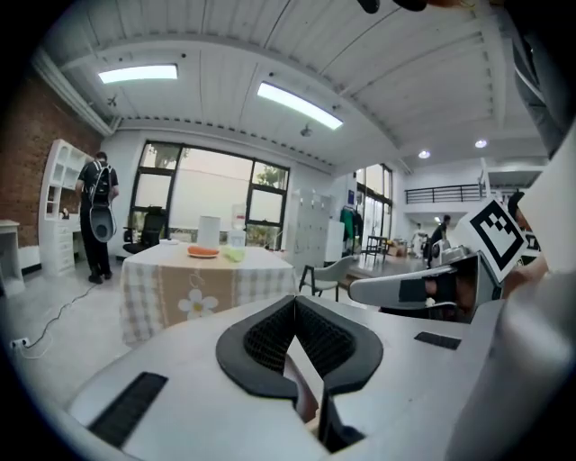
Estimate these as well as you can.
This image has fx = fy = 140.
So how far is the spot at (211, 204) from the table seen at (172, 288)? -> 269cm
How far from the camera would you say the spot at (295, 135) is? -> 248cm
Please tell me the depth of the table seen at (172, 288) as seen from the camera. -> 42cm
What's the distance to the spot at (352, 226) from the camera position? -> 353cm
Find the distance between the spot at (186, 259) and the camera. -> 54cm
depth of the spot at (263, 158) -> 299cm
